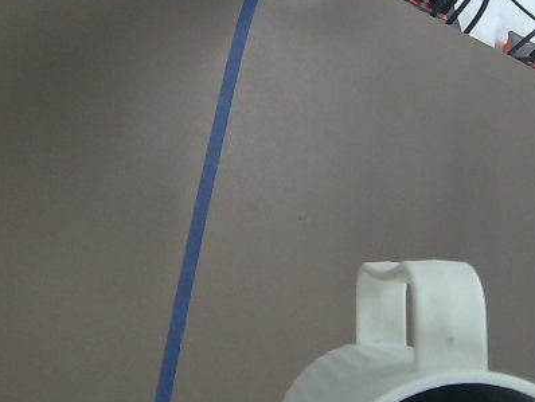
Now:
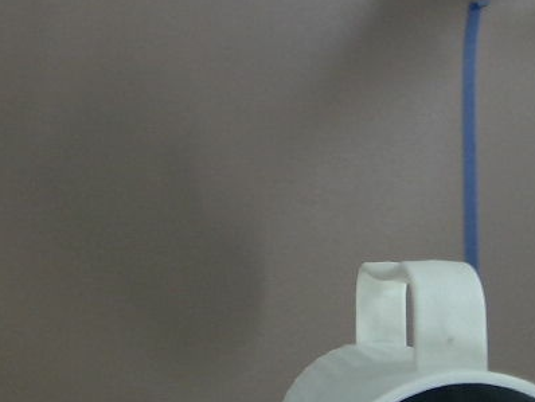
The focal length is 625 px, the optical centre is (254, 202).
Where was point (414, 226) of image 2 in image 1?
out of view
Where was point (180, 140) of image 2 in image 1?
out of view
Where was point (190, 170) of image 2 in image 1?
out of view
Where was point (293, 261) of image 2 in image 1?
out of view
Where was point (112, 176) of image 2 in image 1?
out of view
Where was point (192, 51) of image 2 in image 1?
out of view
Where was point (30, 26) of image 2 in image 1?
out of view
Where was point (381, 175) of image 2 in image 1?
out of view
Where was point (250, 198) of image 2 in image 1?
out of view
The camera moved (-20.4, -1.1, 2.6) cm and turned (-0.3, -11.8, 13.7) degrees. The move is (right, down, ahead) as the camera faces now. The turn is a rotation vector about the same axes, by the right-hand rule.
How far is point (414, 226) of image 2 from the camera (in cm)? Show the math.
Same point in image 1: out of view, so can't triangulate
Depth by eye ≈ 35.6 cm
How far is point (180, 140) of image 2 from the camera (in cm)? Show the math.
Same point in image 1: out of view, so can't triangulate
Depth by eye ≈ 34.5 cm
